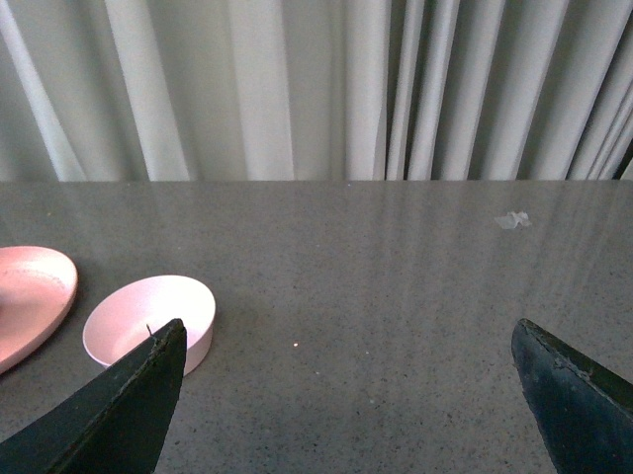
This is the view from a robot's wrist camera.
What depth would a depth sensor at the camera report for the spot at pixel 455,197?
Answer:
679 millimeters
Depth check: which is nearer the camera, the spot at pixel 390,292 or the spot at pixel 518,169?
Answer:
the spot at pixel 390,292
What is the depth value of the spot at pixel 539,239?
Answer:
566 millimeters
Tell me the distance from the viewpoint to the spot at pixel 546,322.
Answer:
425 millimeters
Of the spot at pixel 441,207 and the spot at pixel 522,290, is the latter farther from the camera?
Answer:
nope
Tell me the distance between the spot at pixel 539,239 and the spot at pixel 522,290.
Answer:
138 millimeters
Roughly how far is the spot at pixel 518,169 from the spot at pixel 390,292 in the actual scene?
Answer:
425 millimeters
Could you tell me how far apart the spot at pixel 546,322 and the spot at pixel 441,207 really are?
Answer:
269 millimeters
